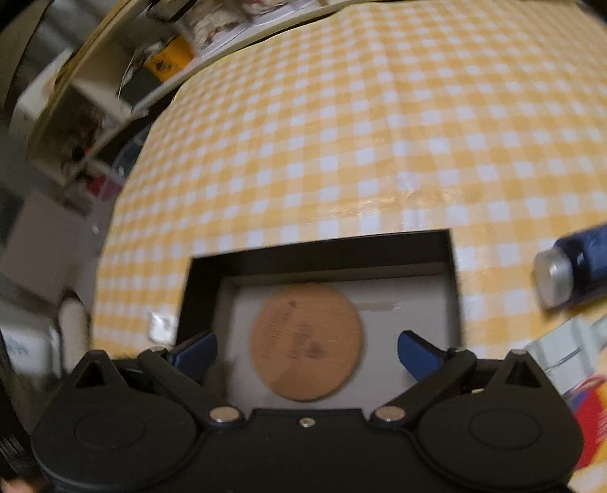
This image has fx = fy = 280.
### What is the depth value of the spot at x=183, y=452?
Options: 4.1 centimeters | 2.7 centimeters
4.1 centimeters

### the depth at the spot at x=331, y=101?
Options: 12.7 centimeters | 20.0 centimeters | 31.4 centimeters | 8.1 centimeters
31.4 centimeters

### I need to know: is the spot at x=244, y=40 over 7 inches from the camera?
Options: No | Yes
Yes

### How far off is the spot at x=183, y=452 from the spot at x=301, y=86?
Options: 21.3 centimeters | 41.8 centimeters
41.8 centimeters

